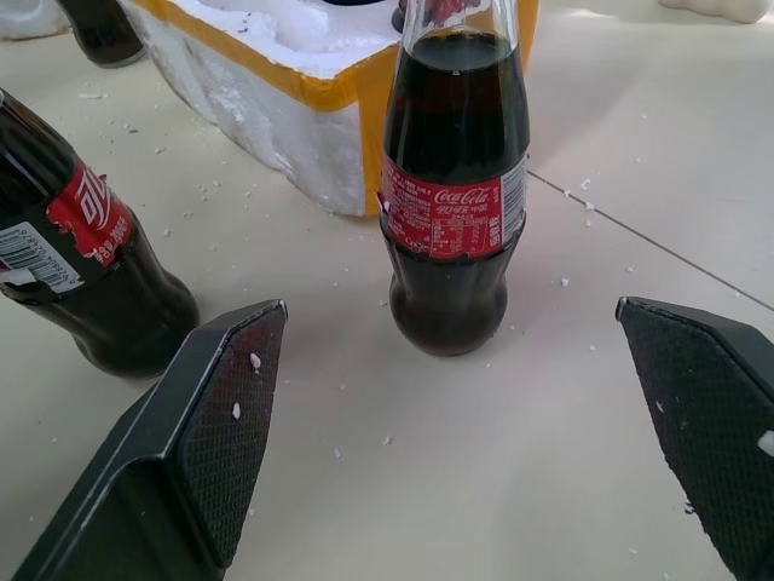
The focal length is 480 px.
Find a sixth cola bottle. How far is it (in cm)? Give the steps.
Position in the image: (452, 220)
Edge pixels: (382, 173), (524, 180)
Span in pixels = √((524 − 382)² + (180 − 173)²) = 142 px
Real span ≈ 4.8 cm
Depth = focal length × real span ÷ span in pixels = 480 × 4.8 ÷ 142 = 16.2 cm
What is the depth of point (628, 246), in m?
0.27
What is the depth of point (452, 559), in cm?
18.1
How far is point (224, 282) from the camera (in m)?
0.27
